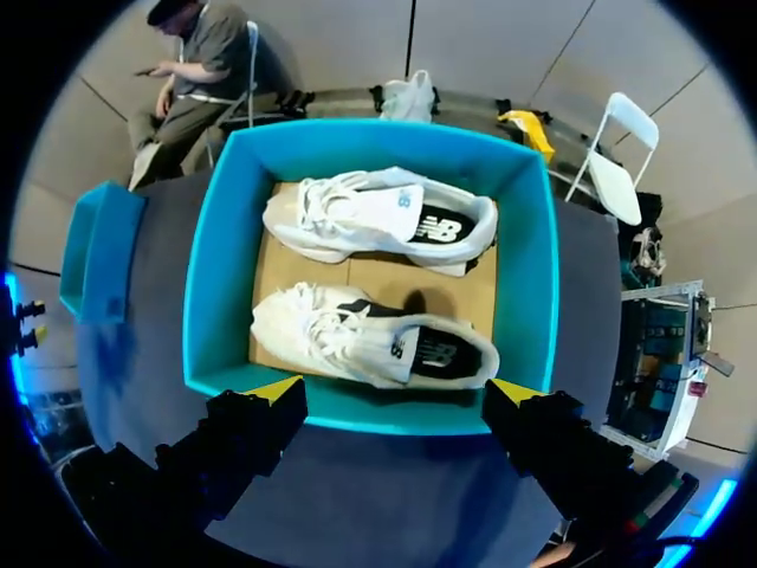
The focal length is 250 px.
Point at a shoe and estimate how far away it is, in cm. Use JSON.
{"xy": [329, 330], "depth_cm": 23.3}
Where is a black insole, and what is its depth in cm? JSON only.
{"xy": [445, 355], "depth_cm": 28.6}
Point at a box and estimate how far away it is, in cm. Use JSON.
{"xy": [264, 156], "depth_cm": 26.7}
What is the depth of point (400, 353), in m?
0.22
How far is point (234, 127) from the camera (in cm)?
115.2
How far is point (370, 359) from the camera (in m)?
0.22
